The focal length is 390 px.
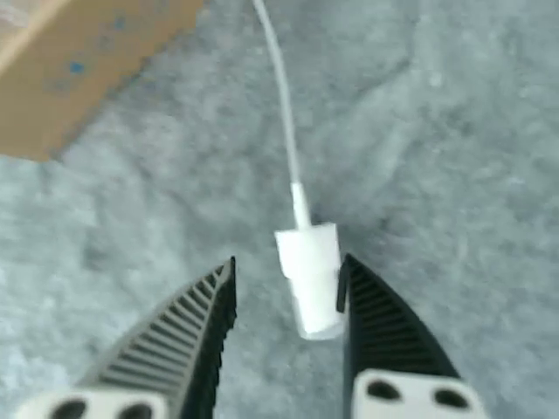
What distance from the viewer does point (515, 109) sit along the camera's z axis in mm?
148

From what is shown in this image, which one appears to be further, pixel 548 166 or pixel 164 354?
pixel 548 166

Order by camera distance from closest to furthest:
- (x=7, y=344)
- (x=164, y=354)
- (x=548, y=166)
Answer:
(x=164, y=354) → (x=548, y=166) → (x=7, y=344)

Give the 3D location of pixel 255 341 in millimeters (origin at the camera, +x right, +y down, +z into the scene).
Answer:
(-10, 56, 173)

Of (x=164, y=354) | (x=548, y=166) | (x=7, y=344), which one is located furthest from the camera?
(x=7, y=344)

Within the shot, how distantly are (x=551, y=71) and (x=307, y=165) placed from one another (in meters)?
0.097

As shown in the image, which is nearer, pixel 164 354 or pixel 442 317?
pixel 164 354

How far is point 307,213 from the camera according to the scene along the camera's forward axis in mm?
159

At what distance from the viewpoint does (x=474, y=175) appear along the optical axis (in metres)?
0.152

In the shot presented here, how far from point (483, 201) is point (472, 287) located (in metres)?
0.034

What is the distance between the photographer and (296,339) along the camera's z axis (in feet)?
0.556

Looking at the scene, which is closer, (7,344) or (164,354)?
(164,354)

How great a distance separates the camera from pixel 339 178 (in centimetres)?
16.2

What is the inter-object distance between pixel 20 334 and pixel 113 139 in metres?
0.107

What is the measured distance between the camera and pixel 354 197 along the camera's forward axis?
162 mm

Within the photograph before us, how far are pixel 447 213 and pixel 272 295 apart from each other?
7.9 centimetres

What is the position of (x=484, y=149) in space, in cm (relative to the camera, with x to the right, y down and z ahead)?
(7.9, -2.5, 15.1)

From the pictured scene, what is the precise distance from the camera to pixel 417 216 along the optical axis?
0.517 ft

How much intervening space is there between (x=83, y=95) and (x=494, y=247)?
180mm

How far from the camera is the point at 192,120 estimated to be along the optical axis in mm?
172

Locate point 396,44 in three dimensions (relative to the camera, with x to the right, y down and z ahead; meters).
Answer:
(0.046, -0.066, 0.154)

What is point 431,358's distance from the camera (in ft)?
0.278
